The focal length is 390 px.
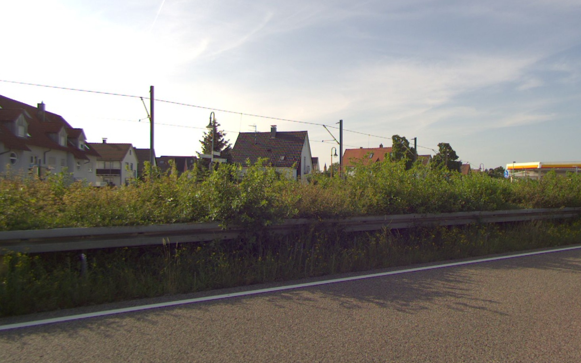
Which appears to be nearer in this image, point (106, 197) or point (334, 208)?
point (106, 197)

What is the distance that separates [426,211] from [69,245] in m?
6.49

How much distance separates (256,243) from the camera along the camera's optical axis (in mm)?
6356

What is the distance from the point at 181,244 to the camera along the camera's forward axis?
5984 mm

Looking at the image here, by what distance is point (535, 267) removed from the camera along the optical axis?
21.2 feet

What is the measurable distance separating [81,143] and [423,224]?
5712 centimetres

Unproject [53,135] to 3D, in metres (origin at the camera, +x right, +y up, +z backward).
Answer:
(-28.52, 5.36, -48.41)

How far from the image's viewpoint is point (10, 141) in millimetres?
37867

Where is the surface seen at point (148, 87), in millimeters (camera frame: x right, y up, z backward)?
(-8023, 5155, -22547)

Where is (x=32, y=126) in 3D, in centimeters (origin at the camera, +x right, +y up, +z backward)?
(-2934, 608, -4575)

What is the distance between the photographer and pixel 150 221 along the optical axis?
5787mm

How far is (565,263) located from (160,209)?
274 inches

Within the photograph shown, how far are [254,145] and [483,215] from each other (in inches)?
1737

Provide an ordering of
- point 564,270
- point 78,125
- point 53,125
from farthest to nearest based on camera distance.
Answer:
point 78,125, point 53,125, point 564,270

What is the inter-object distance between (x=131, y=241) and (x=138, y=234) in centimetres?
12

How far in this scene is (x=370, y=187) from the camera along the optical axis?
8.25 meters

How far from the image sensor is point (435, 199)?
789 cm

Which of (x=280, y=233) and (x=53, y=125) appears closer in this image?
(x=280, y=233)

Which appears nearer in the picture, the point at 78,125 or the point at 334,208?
the point at 334,208

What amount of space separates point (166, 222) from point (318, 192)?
3.47m

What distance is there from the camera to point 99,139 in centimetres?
7401

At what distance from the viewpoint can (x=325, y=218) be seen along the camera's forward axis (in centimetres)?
690

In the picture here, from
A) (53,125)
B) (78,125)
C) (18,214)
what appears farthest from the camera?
(78,125)
